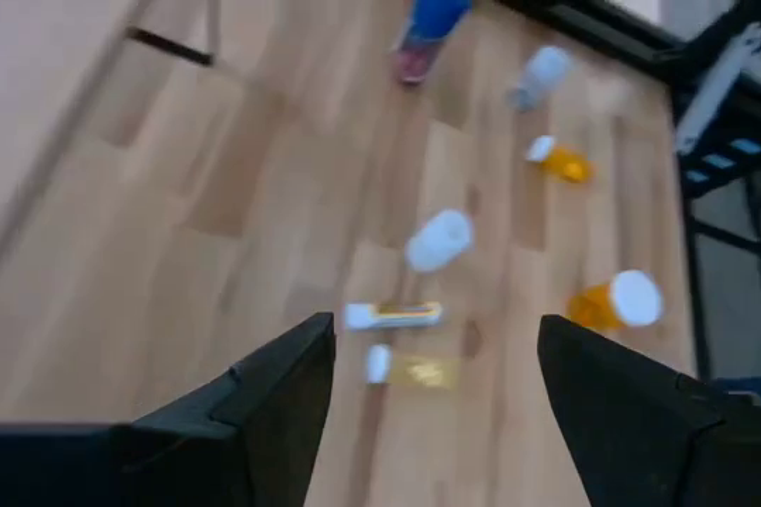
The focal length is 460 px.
Suppose two copies of the white cap at x=634, y=293 slid sideways at the same speed in opposite directions. Which way, right or left, is the one that exits the photo first going? Answer: Right
If the white bottle at x=550, y=62 slid sideways at a constant speed, which way, right or left, would get it out of the photo later? Answer: Left
